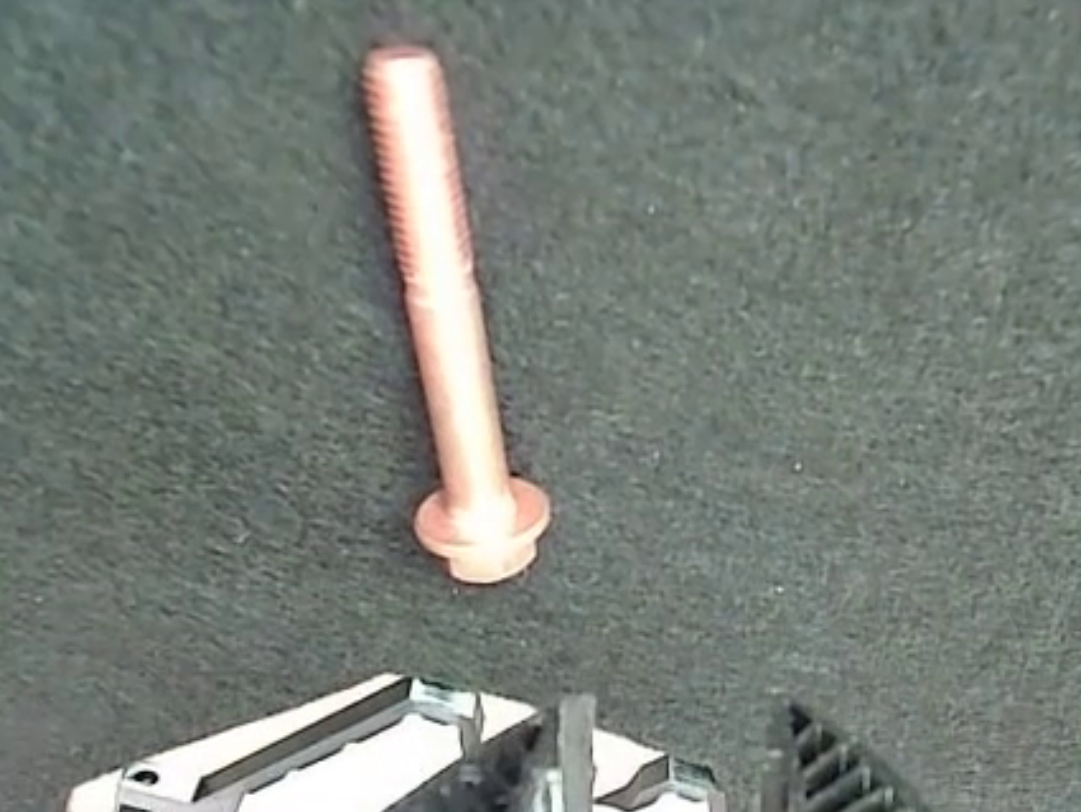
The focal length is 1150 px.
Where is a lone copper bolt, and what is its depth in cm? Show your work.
Position in the image: (456, 319)
Opposite edges: (428, 52), (488, 583)
Apparent span = sqrt((488 - 428)^2 + (583 - 52)^2) = 534 px
Physical span ≈ 7.5 cm
Depth = focal length * physical span / apparent span = 1150 * 7.5 / 534 = 16.2 cm
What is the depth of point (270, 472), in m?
0.18
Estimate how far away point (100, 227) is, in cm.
15.8
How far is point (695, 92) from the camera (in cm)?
14.0
